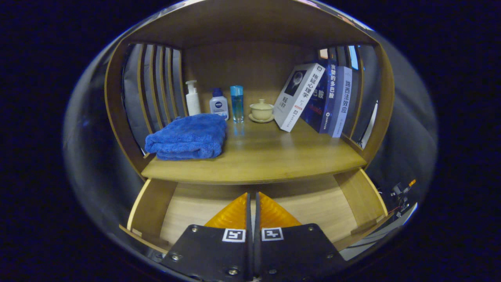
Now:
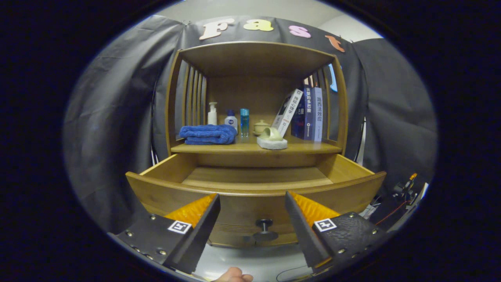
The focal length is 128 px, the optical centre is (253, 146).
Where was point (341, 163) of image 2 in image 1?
[360, 182]
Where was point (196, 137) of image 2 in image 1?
[167, 153]
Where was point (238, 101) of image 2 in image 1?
[228, 73]
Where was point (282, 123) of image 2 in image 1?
[293, 111]
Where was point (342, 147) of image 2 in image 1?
[368, 160]
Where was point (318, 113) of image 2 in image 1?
[343, 102]
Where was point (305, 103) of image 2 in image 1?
[328, 85]
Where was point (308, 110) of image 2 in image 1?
[330, 95]
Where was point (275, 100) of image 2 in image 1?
[279, 71]
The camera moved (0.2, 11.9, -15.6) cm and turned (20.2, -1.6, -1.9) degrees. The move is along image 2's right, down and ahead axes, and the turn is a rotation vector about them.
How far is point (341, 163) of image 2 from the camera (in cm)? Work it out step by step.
In image 1: (360, 182)
Lens distortion: too large to triangulate
Depth by eye ~ 31.6 cm
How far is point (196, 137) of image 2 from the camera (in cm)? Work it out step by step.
In image 1: (167, 153)
Lens distortion: too large to triangulate
Depth by eye ~ 36.8 cm
